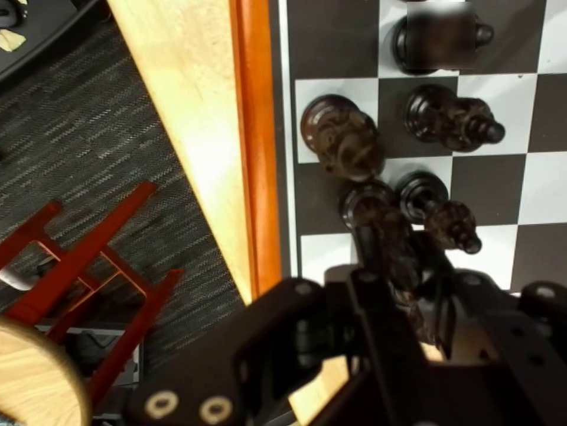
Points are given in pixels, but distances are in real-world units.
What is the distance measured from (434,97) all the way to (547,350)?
0.134 meters

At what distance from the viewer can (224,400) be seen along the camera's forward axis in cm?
8.7

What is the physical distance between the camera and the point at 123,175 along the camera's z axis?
1.279 metres

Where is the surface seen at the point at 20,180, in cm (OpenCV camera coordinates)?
(-73.7, -9.2, 128.5)

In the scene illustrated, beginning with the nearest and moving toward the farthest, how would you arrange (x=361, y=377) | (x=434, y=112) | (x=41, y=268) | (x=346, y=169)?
(x=361, y=377) < (x=346, y=169) < (x=434, y=112) < (x=41, y=268)

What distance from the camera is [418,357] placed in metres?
0.086

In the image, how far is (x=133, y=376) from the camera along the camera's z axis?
133.7 cm

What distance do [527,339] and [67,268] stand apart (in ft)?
2.809

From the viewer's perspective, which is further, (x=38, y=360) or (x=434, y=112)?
(x=38, y=360)

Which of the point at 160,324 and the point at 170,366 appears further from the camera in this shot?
the point at 160,324

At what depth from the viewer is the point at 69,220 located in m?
1.323

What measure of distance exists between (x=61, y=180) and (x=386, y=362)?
1.369 meters

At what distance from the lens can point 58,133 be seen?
4.073 feet

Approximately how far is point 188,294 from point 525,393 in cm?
138.9

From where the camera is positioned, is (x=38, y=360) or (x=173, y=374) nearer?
(x=173, y=374)

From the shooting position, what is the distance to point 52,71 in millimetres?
1185

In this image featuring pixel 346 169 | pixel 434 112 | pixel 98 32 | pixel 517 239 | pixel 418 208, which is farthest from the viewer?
pixel 98 32

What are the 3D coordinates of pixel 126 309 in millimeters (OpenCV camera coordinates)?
(-485, 301, 1392)

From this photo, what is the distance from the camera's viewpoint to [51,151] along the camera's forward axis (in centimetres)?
125.8

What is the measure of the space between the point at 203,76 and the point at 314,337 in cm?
17.0

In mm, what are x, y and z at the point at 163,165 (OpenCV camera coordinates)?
(-340, -135, 1272)

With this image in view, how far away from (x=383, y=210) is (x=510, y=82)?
3.63 inches

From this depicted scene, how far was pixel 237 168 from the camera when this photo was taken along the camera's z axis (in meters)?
0.238
